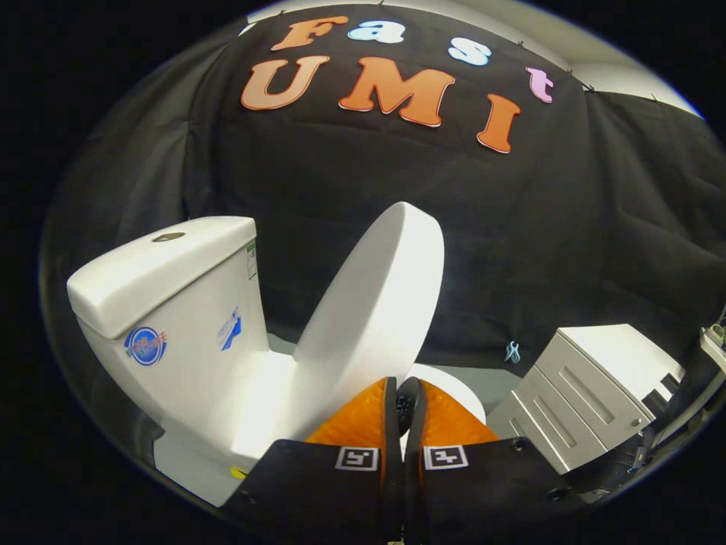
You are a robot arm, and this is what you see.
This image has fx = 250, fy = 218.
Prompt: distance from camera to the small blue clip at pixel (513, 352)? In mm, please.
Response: Somewhere near 1217 millimetres.

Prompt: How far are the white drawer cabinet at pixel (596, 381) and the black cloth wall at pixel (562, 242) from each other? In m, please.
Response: That's roughly 1.021 metres.

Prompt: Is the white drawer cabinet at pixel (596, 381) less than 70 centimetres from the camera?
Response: Yes

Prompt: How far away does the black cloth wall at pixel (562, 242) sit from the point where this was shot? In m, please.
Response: It's roughly 1.006 metres from the lens.

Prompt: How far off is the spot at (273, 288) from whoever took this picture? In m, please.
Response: Maybe 1.097 metres.

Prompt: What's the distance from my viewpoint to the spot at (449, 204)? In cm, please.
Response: Looks like 94.7 centimetres.

